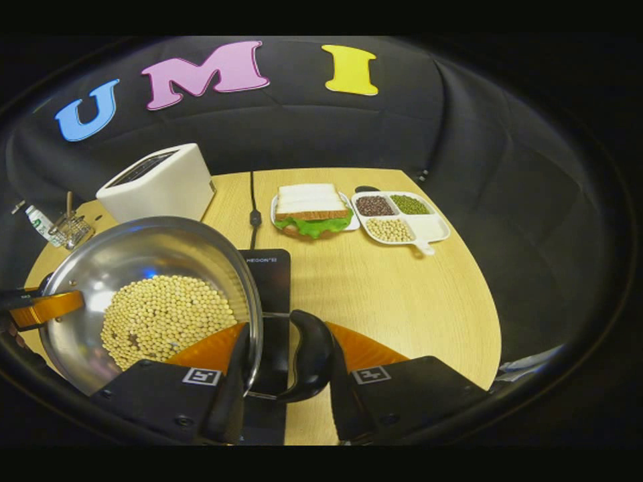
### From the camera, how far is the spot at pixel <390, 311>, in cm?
The spot at pixel <390, 311> has a depth from the camera of 22.8 centimetres.

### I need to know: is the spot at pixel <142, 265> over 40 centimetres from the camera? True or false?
False.

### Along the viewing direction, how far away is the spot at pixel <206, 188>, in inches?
The spot at pixel <206, 188> lies at roughly 13.8 inches from the camera.

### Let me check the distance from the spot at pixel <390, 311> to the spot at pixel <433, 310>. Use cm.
The spot at pixel <390, 311> and the spot at pixel <433, 310> sit about 7.2 centimetres from each other.

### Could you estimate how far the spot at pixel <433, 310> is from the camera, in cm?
The camera is separated from the spot at pixel <433, 310> by 22.9 centimetres.

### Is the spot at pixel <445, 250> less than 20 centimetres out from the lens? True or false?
False.

